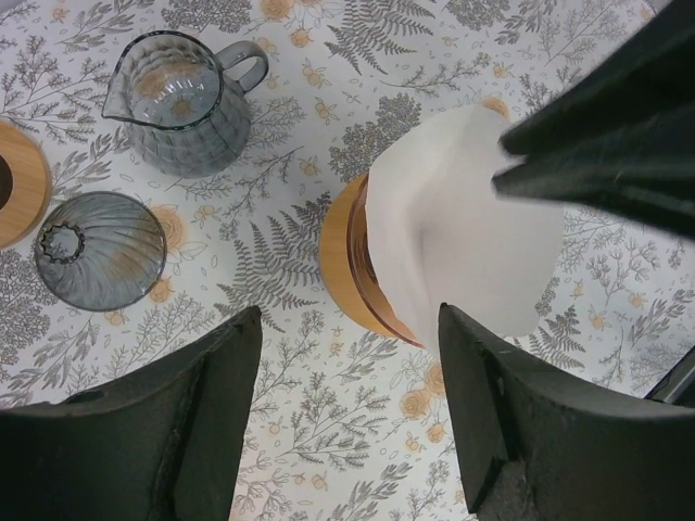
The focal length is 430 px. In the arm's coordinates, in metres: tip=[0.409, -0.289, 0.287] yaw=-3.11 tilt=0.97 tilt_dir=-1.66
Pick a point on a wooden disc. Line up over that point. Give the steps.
Wooden disc: at (25, 173)
Spot straight below the gripper: (303, 309)
Gap right in the image ≈ -0.242 m
Gap up in the image ≈ 0.120 m
Image right, in the arm's axes = (cos(yaw), sin(yaw)) = (cos(-3.11), sin(-3.11)) = (-1.000, -0.032)
Image up, in the arm's axes = (-sin(yaw), cos(yaw)) = (0.032, -1.000)
Move = gap right × image right + gap up × image up = -0.242 × (-1.000, -0.032) + 0.120 × (0.032, -1.000) = (0.246, -0.112) m
New position = tip + move = (0.409, -0.289) + (0.246, -0.112) = (0.655, -0.401) m
Distance to move = √(0.246² + (-0.112)²) = 0.270 m
Lined up already (within 0.02 m)? 0.270 ≥ 0.02, so no
